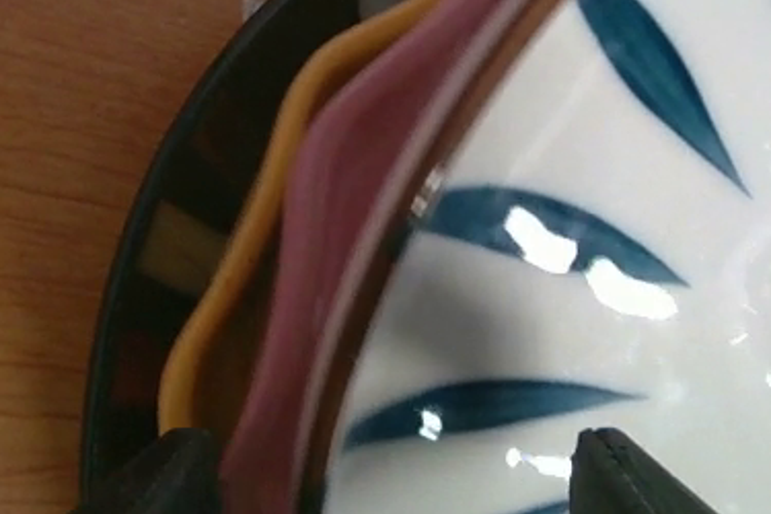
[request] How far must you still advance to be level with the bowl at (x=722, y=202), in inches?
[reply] 1.1 in
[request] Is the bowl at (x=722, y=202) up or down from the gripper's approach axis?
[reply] up
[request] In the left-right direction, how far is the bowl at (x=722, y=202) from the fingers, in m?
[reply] right 0.045 m
